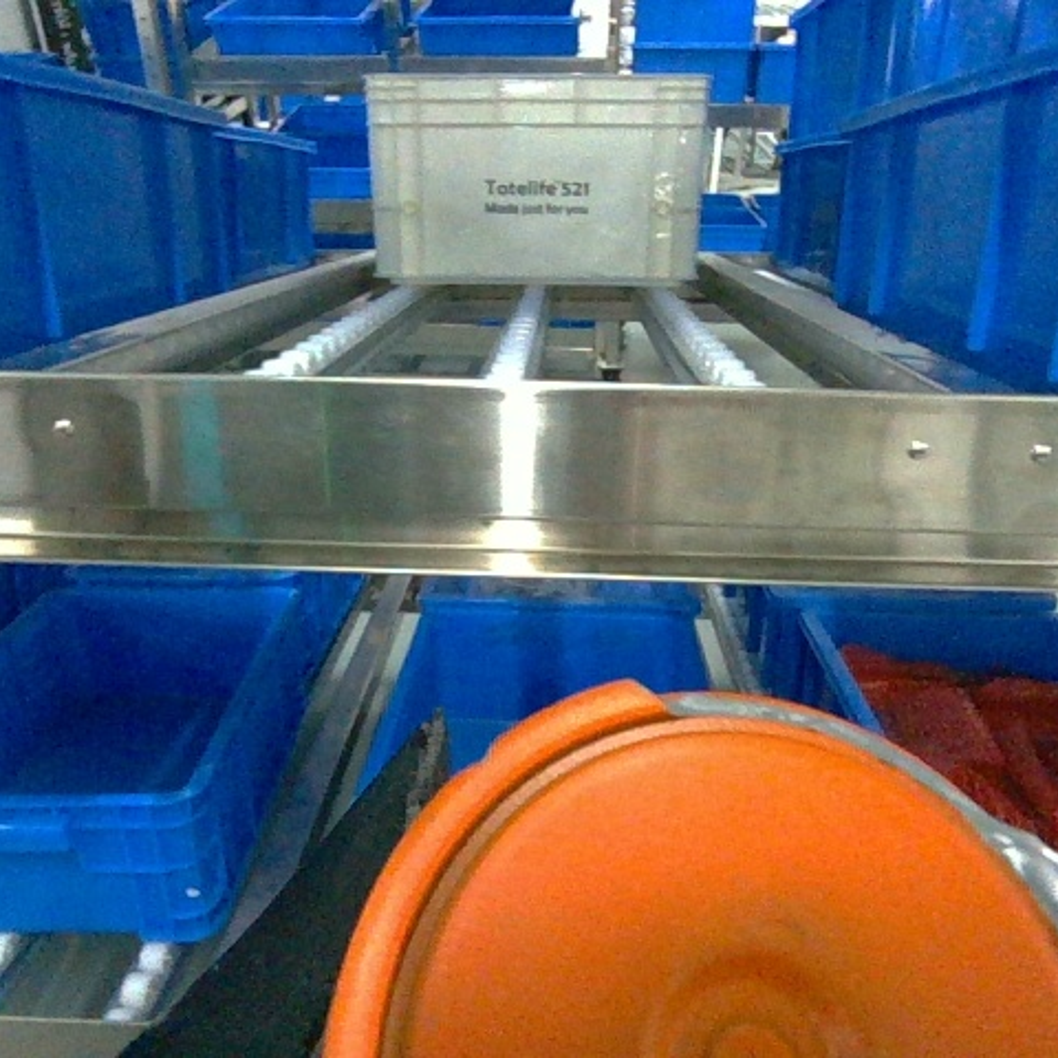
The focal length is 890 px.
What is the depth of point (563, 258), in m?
1.034
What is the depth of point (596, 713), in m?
0.075
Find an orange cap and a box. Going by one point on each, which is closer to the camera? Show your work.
Orange cap: pixel (649, 882), depth: about 7.2 cm
Box: pixel (505, 177), depth: about 99.9 cm
Comparison: 7.2 < 99.9
Closer to the camera: orange cap
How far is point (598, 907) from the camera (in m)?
0.072
